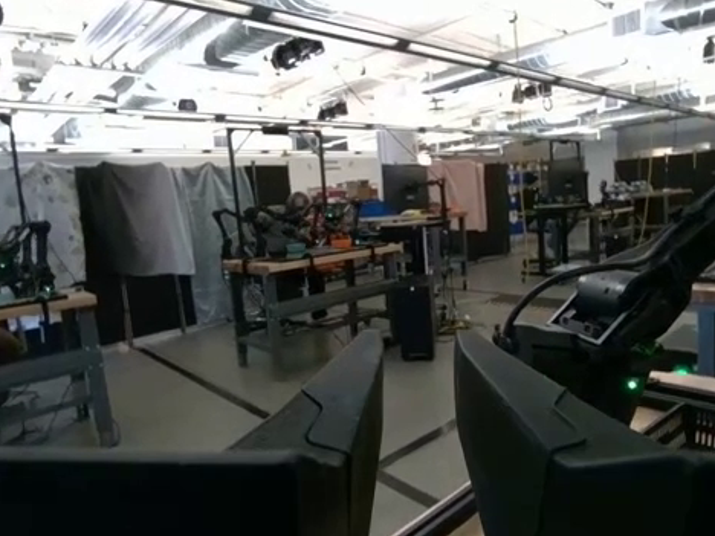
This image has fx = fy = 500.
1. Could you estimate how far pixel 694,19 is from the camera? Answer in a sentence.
Seen from the camera, pixel 694,19 lies at a depth of 4486 mm.
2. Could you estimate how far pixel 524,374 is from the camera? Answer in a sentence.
Seen from the camera, pixel 524,374 lies at a depth of 79 mm.
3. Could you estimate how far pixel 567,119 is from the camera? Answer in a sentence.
Seen from the camera, pixel 567,119 lies at a depth of 5488 mm.
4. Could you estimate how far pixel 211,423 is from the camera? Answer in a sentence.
Seen from the camera, pixel 211,423 lies at a depth of 3090 mm.
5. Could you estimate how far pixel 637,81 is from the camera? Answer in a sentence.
Seen from the camera, pixel 637,81 lies at a depth of 5133 mm.
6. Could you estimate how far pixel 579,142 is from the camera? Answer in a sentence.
Seen from the camera, pixel 579,142 lies at a depth of 5342 mm.
